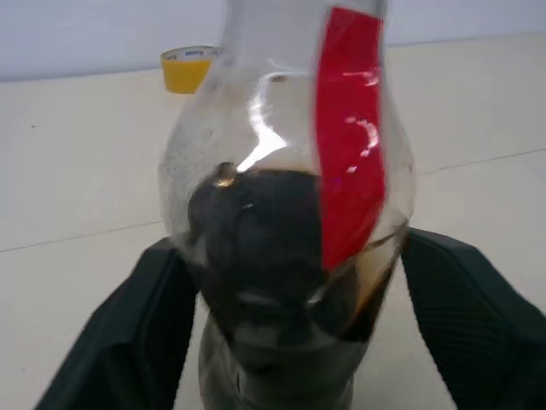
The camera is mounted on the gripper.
Question: Which is closer to the camera if you compare the spot at pixel x=160, y=317 and the spot at pixel x=70, y=248?
Answer: spot at pixel x=160, y=317

Question: Which has the larger distance to the camera, the spot at pixel x=416, y=266 or the spot at pixel x=138, y=296?
Answer: spot at pixel x=416, y=266

Question: How distant is the spot at pixel x=70, y=248 from the spot at pixel x=187, y=289? I need it in centimetres. Leave out the unit.
Answer: 15.9

Question: distance from the spot at pixel x=138, y=296 to the spot at pixel x=91, y=254? I need it in centimetres. Leave out the unit.
Answer: 15.6

